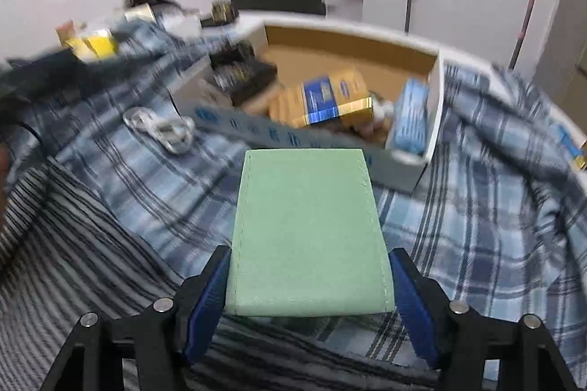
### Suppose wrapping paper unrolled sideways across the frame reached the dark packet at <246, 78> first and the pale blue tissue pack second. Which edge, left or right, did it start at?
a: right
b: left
b

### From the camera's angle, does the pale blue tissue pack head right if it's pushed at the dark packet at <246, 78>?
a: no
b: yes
a

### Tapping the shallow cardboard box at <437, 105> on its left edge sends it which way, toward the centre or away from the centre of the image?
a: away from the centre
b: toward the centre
a

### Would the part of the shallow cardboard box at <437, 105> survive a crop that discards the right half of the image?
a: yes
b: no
b

